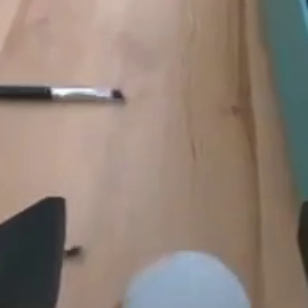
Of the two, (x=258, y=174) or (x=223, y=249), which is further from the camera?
(x=258, y=174)

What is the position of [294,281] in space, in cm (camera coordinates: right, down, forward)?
(5.9, 5.3, 22.1)

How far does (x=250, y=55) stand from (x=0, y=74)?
0.14 metres

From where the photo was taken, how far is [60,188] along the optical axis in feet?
0.78

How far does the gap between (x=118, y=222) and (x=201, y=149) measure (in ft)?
0.19

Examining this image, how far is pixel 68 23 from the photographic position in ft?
0.99

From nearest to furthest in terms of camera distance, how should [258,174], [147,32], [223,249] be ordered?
[223,249] → [258,174] → [147,32]

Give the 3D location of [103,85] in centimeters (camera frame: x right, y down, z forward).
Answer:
(-2.7, -3.6, 27.6)

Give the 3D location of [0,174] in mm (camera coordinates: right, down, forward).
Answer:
(-70, 9, 238)

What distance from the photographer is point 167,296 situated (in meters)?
0.11

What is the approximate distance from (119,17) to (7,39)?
0.07 metres

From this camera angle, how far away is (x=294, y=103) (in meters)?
0.23

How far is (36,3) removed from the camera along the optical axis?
0.31 metres

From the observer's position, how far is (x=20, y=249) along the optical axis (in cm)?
7.8

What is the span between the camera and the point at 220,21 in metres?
0.32

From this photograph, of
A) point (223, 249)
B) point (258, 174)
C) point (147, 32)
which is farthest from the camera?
point (147, 32)

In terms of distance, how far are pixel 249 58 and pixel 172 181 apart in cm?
9.9

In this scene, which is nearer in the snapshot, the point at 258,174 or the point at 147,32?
the point at 258,174

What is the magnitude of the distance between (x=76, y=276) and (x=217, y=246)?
6.1cm

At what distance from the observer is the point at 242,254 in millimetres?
226

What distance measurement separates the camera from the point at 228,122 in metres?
0.27

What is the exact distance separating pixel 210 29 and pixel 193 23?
1.1 centimetres
